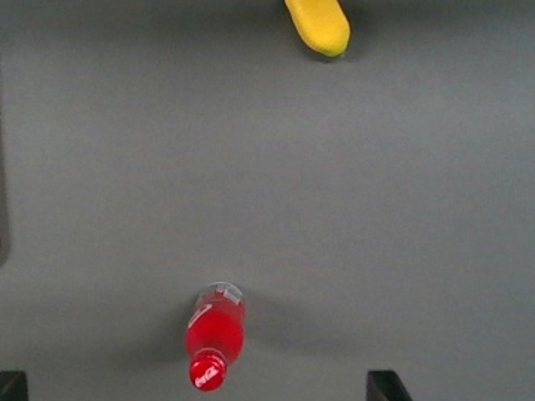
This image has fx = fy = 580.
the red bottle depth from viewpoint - 48.8 cm
